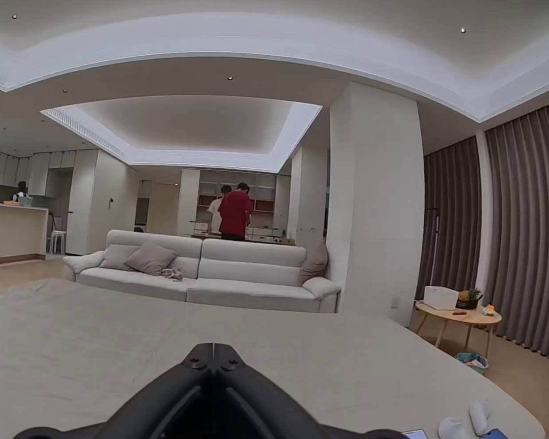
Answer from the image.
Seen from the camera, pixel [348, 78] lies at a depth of 2.14 metres.
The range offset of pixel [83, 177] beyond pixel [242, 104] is 0.70 metres.
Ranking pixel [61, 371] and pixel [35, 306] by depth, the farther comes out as pixel [35, 306].
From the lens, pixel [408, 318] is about 2.17 metres away.
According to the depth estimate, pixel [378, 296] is 2.12 metres from the camera.
